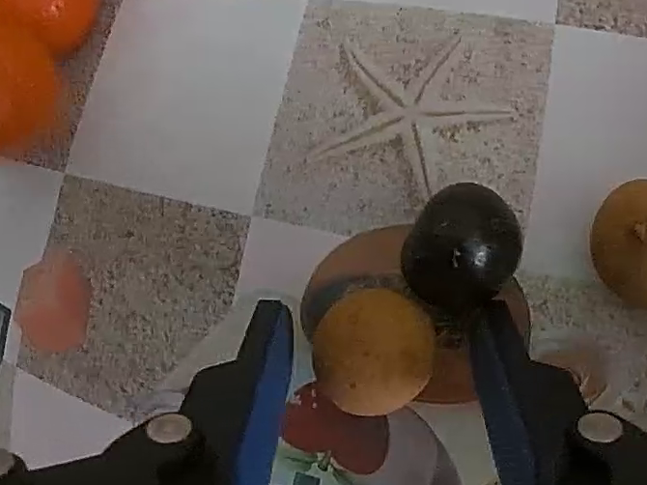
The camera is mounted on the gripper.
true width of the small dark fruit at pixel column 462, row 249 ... 2.2 cm
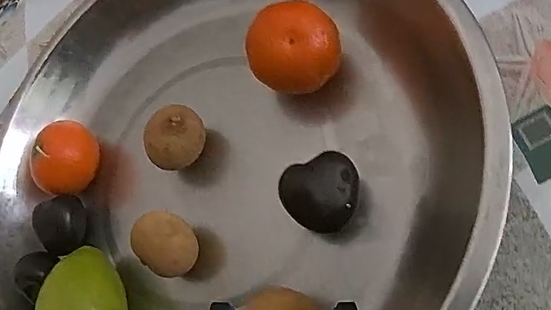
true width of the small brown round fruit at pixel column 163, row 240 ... 2.7 cm
